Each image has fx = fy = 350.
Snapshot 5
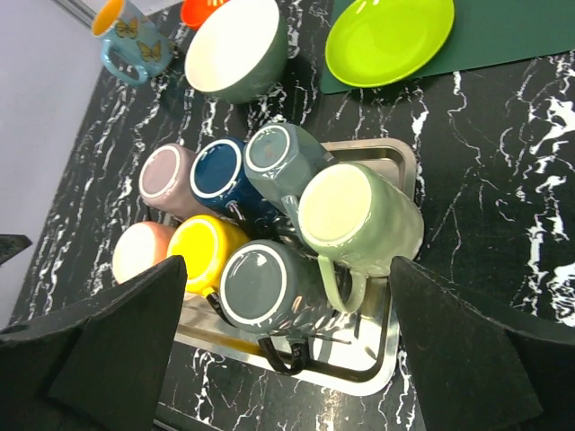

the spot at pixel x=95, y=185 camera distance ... 66.0 cm
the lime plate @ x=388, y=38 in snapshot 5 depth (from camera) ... 42.1 cm
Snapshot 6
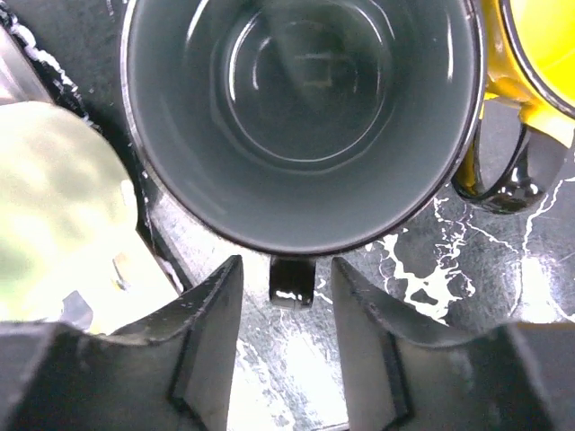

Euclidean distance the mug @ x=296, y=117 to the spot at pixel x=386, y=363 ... 11.4 cm
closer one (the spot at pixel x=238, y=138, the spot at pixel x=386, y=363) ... the spot at pixel x=386, y=363
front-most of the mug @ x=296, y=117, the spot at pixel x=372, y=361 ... the spot at pixel x=372, y=361
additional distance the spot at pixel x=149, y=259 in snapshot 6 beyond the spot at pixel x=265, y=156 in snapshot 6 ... 5.7 cm
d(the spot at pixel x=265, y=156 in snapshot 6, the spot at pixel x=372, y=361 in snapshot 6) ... 9.4 cm
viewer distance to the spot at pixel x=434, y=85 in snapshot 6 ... 11.2 cm
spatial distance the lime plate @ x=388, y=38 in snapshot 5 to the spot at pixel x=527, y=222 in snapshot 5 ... 26.7 cm
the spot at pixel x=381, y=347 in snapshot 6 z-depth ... 7.0 cm
